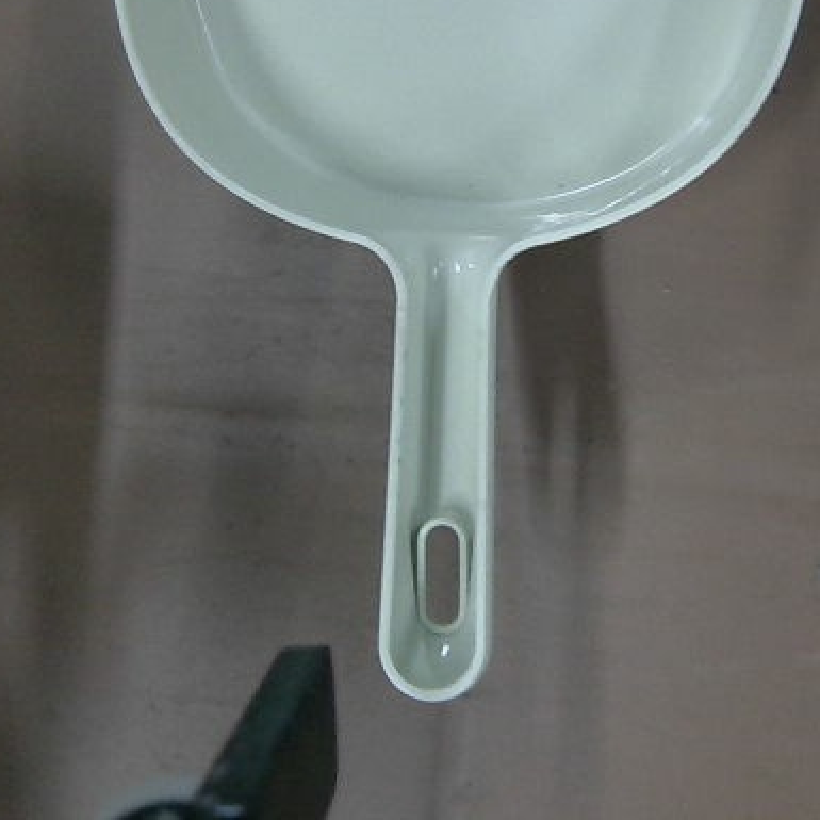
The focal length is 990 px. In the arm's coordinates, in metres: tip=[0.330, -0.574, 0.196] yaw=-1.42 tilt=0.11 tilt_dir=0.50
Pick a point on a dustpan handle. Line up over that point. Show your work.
Dustpan handle: at (437, 527)
Going straight down, the gripper lands at: (614, 460)
Gap right in the image ≈ -0.053 m
Gap up in the image ≈ -0.008 m
Image right, in the arm's axes = (cos(yaw), sin(yaw)) = (cos(-1.42), sin(-1.42)) = (0.150, -0.989)
Image up, in the arm's axes = (-sin(yaw), cos(yaw)) = (0.989, 0.150)
Move = gap right * image right + gap up * image up = -0.053 * (0.150, -0.989) + (-0.008) * (0.989, 0.150) = (-0.016, 0.051) m
Goal = tip + move = (0.330, -0.574) + (-0.016, 0.051) = (0.314, -0.523) m
Length of the move = sqrt((-0.016)^2 + 0.051^2) = 0.053 m
Lined up to begin with (within 0.02 m)? 0.053 >= 0.02, so no
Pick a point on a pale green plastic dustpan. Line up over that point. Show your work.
Pale green plastic dustpan: at (452, 33)
Going straight down, the gripper lands at: (614, 460)
Gap right in the image ≈ -0.054 m
Gap up in the image ≈ 0.154 m
Image right, in the arm's axes = (cos(yaw), sin(yaw)) = (cos(-1.42), sin(-1.42)) = (0.150, -0.989)
Image up, in the arm's axes = (-sin(yaw), cos(yaw)) = (0.989, 0.150)
Move = gap right * image right + gap up * image up = -0.054 * (0.150, -0.989) + 0.154 * (0.989, 0.150) = (0.144, 0.077) m
Goal = tip + move = (0.330, -0.574) + (0.144, 0.077) = (0.474, -0.497) m
Length of the move = sqrt(0.144^2 + 0.077^2) = 0.163 m
Lined up to begin with (within 0.02 m)? 0.163 >= 0.02, so no
